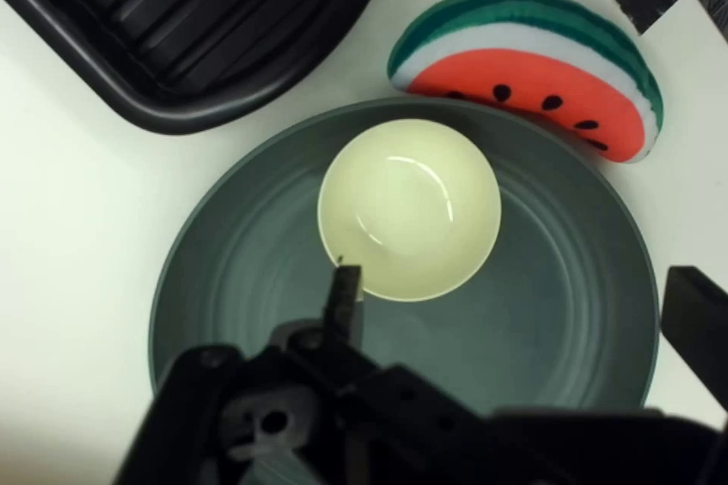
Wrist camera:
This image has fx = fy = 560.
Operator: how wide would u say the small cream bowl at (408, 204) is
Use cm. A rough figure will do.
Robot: The small cream bowl at (408, 204): about 9 cm.
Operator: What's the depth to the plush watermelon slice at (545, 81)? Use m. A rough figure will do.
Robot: The plush watermelon slice at (545, 81) sits about 0.24 m away.
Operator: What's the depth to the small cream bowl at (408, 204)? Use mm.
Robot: 274 mm or so.
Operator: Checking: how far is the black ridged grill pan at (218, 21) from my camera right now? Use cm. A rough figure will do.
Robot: Roughly 26 cm.
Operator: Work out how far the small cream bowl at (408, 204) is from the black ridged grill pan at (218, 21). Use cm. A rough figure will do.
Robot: Close to 12 cm.
